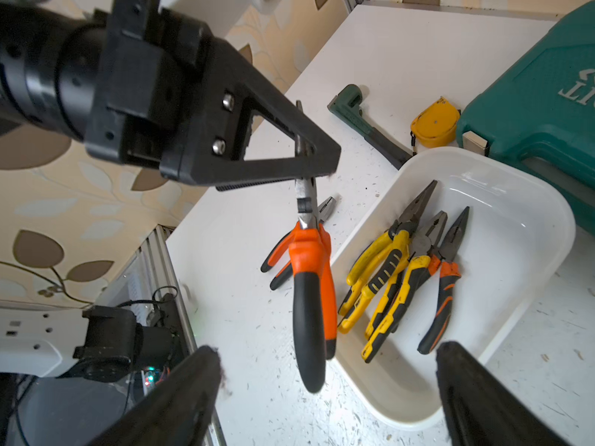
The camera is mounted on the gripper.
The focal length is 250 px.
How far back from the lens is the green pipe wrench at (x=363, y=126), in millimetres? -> 398 mm
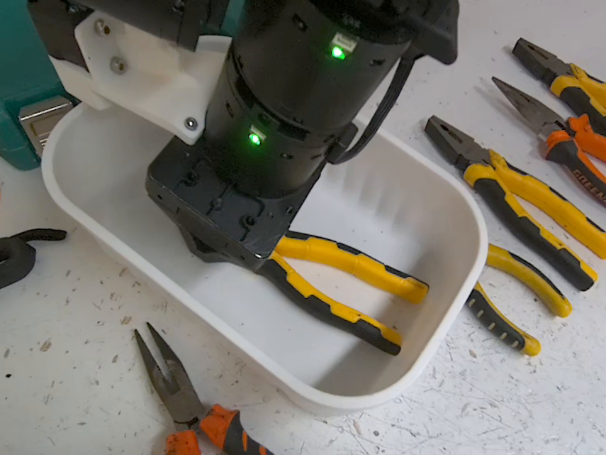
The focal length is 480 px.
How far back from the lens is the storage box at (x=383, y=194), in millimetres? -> 338 mm
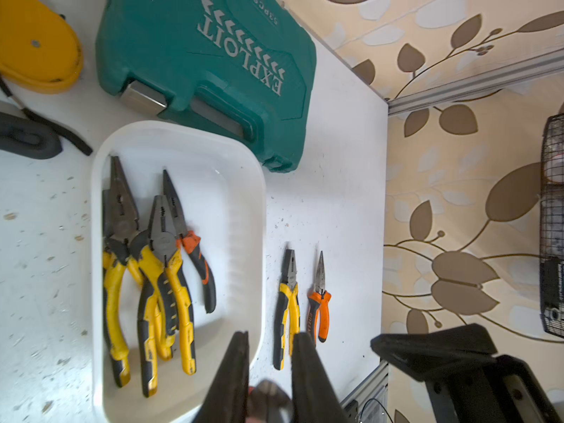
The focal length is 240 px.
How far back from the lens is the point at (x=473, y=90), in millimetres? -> 615 mm
